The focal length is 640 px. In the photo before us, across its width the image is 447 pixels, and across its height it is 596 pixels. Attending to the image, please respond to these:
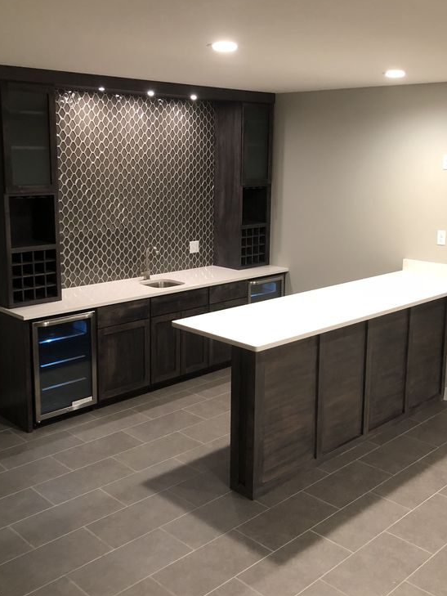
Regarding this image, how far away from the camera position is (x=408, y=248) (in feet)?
15.3

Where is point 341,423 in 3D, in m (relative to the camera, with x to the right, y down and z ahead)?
(0.69, 0.73, 3.77)

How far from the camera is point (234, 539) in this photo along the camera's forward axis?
2978mm

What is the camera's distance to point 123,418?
4283mm

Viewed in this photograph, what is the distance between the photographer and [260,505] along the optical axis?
3.26 m

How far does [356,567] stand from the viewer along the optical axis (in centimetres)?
280

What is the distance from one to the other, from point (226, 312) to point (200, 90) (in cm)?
208

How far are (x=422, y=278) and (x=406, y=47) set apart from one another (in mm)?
1945

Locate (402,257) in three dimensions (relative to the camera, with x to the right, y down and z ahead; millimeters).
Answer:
(1322, -303, 4718)

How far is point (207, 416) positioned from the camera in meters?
4.32

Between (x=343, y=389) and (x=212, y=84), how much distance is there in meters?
2.39

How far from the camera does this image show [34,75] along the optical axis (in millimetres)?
3811

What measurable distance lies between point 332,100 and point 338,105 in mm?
80

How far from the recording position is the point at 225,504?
3.27m

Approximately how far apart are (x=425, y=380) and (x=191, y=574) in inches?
92.3

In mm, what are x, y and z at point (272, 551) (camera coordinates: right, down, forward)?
(219, 1127, 2900)

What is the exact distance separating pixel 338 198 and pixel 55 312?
236 cm

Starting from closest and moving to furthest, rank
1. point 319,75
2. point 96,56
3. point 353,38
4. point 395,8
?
point 395,8
point 353,38
point 96,56
point 319,75

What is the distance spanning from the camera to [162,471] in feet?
11.8

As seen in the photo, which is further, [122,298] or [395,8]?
[122,298]

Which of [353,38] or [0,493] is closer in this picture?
[353,38]

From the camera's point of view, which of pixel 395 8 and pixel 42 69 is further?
pixel 42 69

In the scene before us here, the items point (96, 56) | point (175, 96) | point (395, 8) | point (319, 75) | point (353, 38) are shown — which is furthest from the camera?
point (175, 96)
